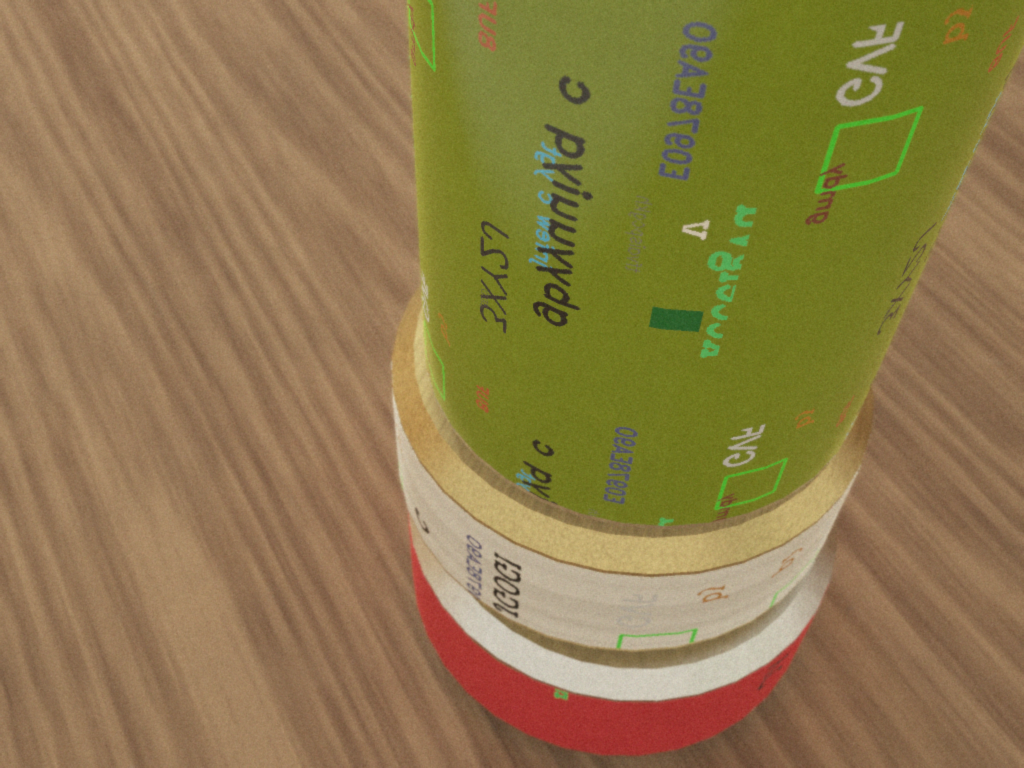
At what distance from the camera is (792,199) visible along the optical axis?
0.380ft

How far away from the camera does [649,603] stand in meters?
0.177

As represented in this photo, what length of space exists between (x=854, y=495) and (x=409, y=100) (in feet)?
0.604

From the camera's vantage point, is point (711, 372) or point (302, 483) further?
point (302, 483)

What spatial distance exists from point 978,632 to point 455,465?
131 millimetres

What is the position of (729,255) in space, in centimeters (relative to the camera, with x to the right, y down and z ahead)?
(2.4, -1.4, 12.1)

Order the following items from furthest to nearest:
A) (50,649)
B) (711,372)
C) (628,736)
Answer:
(50,649), (628,736), (711,372)

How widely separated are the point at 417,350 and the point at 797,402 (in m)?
0.071

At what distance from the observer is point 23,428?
0.869 feet

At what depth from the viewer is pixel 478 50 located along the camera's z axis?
11.6 cm

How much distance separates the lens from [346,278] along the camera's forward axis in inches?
11.78

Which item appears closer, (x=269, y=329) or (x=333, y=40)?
(x=269, y=329)

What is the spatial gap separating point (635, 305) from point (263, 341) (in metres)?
0.173

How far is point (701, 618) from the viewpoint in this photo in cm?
18.5

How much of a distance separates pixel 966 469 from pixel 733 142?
18.4 centimetres

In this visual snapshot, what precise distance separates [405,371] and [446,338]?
0.032 m

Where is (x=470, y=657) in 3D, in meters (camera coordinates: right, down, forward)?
(-0.008, 0.051, 0.208)

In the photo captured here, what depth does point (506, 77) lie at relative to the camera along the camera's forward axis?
115mm

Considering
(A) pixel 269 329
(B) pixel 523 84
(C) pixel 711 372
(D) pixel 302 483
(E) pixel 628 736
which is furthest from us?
(A) pixel 269 329

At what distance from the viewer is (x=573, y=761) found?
218 millimetres

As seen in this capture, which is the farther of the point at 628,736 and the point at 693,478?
the point at 628,736

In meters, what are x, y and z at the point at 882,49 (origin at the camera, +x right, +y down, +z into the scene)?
(0.034, -0.031, 0.103)

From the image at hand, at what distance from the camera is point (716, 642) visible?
0.197 m
